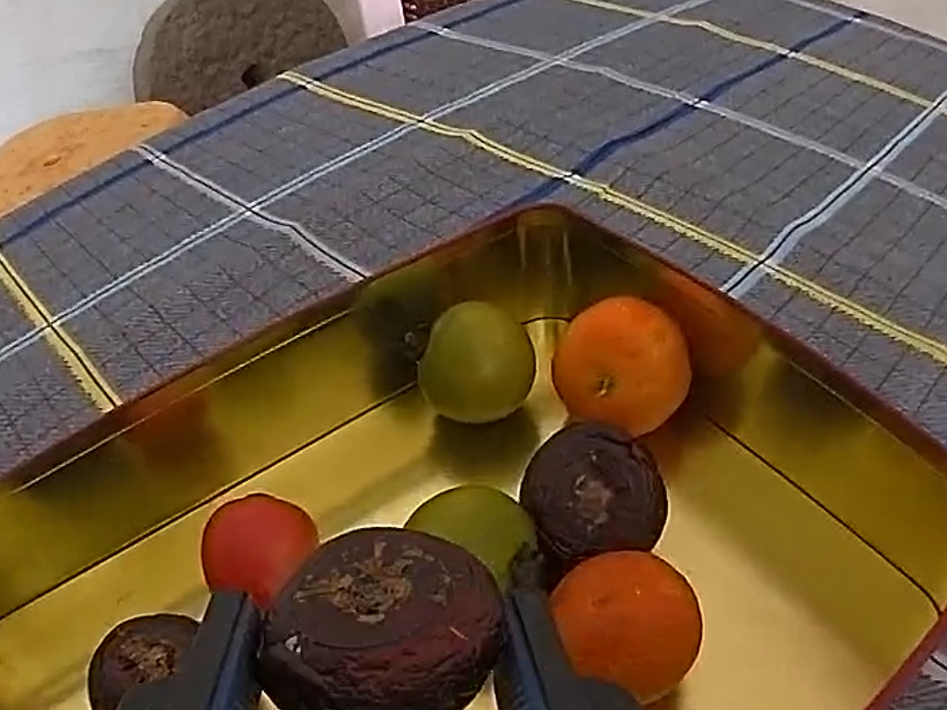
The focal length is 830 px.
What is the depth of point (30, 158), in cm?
92.4
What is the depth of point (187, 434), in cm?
23.6
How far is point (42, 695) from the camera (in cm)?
21.3
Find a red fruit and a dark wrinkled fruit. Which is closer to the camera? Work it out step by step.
Red fruit: at (257, 542), depth ~ 20.6 cm
Dark wrinkled fruit: at (384, 632), depth ~ 10.4 cm
Comparison: 10.4 < 20.6
Closer: dark wrinkled fruit
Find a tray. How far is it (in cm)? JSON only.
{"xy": [826, 530], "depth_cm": 20.5}
